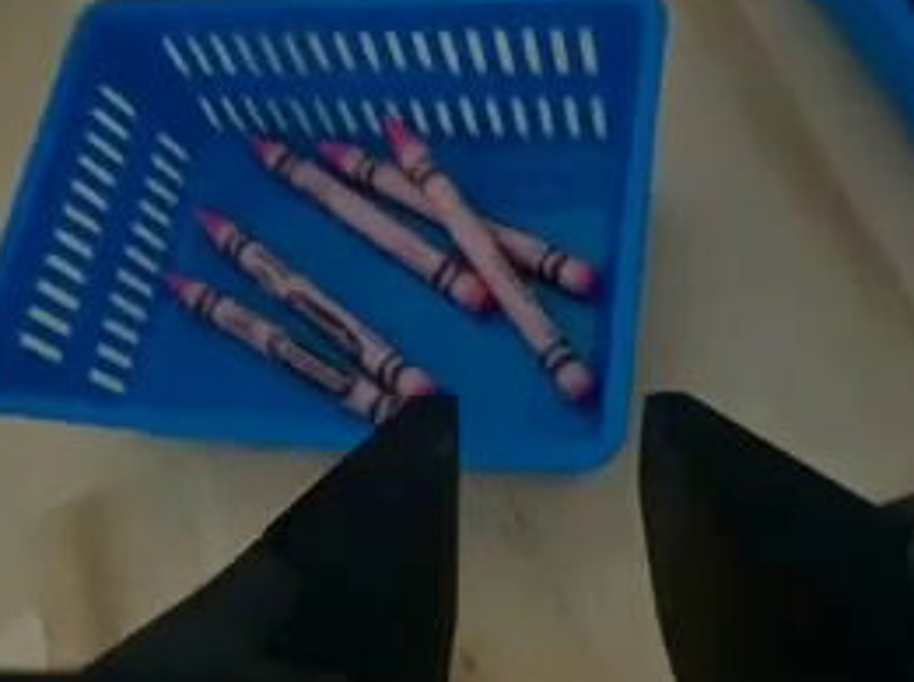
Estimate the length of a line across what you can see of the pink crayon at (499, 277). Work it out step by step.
True size ≈ 9.1 cm
Edge pixels: (385, 121), (588, 398)
Size in pixels = √((588 - 385)² + (398 - 121)²) = 343 px
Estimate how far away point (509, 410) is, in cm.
28.1
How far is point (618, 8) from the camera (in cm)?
26.1
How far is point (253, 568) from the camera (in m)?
0.069
